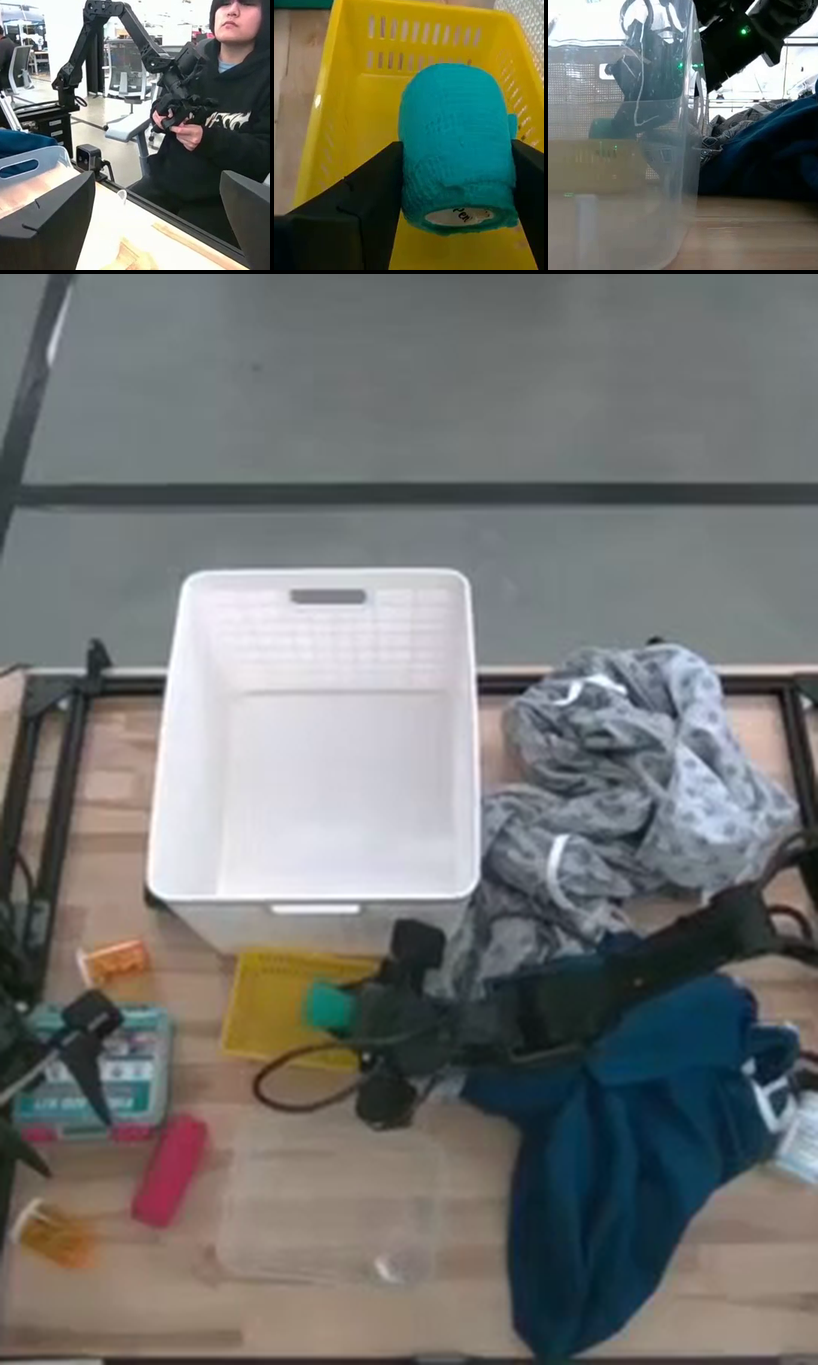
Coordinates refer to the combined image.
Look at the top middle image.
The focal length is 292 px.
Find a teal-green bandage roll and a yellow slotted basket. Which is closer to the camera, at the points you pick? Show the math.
Teal-green bandage roll: pixel (458, 142), depth ≈ 9.2 cm
Yellow slotted basket: pixel (417, 38), depth ≈ 19.2 cm
Depths: 9.2 < 19.2
Closer: teal-green bandage roll
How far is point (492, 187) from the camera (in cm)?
8.7
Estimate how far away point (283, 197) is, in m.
0.153
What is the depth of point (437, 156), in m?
0.091
